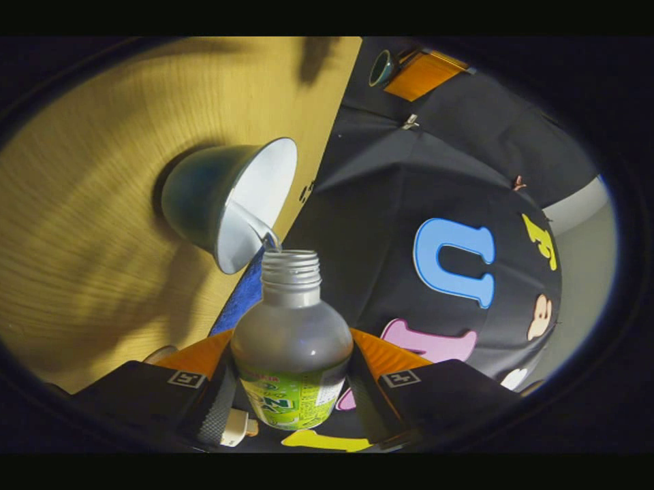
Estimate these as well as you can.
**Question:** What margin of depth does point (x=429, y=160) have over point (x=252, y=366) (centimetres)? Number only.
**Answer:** 45.3

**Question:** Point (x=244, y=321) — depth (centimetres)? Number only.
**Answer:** 9.6

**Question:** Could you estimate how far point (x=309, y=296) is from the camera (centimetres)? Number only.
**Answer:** 9.6

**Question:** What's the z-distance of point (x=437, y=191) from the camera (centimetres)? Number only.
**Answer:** 55.1

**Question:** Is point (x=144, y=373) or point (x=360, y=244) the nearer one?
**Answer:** point (x=144, y=373)

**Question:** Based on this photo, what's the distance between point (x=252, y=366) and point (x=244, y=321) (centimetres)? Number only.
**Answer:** 2.7

